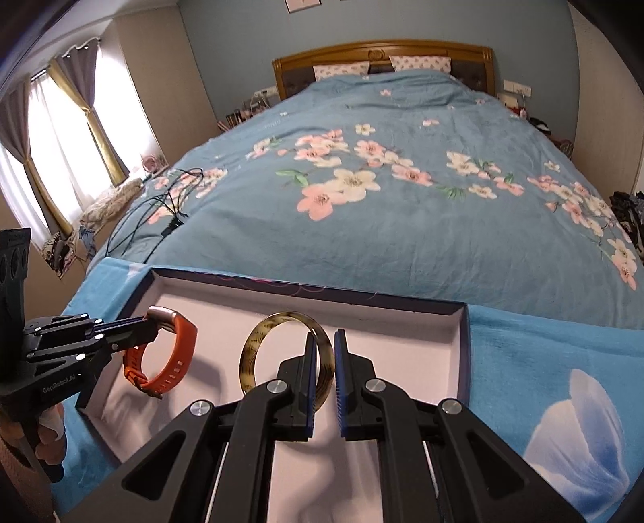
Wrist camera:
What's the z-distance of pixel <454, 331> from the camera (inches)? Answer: 5.5 inches.
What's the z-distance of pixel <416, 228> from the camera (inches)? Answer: 12.4 inches.
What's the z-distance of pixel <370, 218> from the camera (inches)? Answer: 13.6 inches.
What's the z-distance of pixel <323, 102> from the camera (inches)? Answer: 42.3 inches.
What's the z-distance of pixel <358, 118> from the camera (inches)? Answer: 27.2 inches.
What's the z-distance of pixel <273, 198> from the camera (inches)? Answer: 15.9 inches.
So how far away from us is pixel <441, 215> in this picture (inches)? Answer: 13.0 inches.
